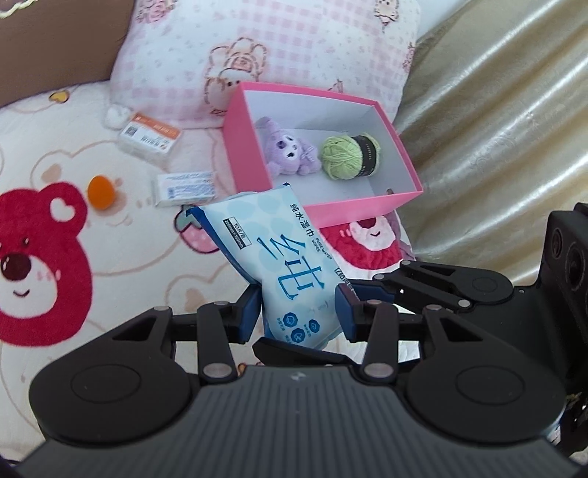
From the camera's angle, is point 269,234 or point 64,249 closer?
point 269,234

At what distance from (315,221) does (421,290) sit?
25.1 cm

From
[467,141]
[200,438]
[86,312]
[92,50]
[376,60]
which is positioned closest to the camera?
[200,438]

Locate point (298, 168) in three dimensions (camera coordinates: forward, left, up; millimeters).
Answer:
(448, -4, 96)

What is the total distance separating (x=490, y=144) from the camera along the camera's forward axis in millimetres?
562

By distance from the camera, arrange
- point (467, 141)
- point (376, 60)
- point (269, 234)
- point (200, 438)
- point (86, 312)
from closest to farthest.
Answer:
point (200, 438) < point (269, 234) < point (86, 312) < point (376, 60) < point (467, 141)

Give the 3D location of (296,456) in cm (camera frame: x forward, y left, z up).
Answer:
(3.6, 0.0, -4.1)

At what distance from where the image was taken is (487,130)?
560 millimetres

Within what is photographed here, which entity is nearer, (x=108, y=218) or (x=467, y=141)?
(x=108, y=218)

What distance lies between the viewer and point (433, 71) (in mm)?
647

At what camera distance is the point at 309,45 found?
406 millimetres

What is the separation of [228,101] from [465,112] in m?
0.670

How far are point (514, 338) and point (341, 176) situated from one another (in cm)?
39.8

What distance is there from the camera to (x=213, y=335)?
0.078 metres

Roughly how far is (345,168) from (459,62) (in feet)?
1.791

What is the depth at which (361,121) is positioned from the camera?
52.7 centimetres

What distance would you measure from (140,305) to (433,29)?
1.009 m

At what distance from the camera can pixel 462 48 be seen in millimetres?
552

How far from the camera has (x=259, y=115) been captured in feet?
1.405

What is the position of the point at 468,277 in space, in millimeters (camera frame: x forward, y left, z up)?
(153, -112, -33)

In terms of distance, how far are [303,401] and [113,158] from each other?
39.9 cm

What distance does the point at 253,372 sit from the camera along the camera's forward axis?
60 millimetres

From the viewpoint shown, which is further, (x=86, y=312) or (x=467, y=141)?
(x=467, y=141)
